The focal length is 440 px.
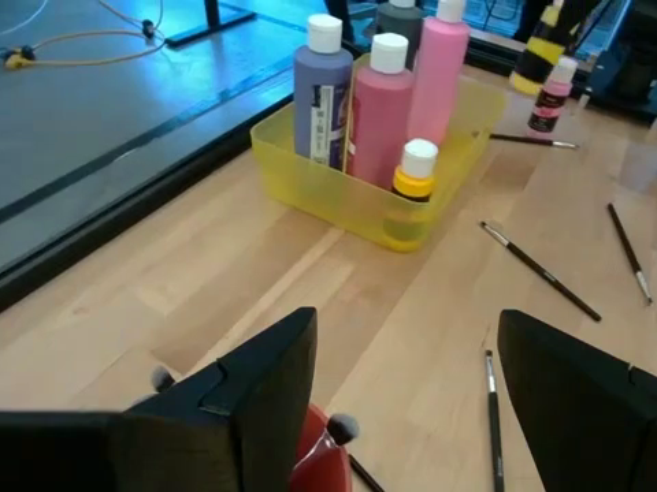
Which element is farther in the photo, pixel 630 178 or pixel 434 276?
pixel 630 178

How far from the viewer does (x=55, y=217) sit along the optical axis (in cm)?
162.9

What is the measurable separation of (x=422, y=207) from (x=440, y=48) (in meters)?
0.195

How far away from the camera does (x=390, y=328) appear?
344mm

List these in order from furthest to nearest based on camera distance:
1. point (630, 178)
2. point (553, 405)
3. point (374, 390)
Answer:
1. point (630, 178)
2. point (374, 390)
3. point (553, 405)

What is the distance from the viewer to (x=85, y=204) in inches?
66.51

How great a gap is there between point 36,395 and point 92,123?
207.2 cm

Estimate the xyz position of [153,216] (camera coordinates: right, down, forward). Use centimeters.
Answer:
(-16.0, -2.7, 42.3)

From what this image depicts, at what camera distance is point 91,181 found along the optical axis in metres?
1.780

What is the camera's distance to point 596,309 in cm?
36.4

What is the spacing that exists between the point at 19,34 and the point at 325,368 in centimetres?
318.4

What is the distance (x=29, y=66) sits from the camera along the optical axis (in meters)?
2.416

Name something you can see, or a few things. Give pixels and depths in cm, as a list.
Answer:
- tray (334, 192): 39.0 cm

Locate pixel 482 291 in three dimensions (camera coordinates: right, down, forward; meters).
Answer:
(0.134, 0.040, 0.374)

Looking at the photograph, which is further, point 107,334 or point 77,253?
point 77,253

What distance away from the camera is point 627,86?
0.607 metres

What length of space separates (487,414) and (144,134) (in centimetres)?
204.5

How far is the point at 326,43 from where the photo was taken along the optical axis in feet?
1.162
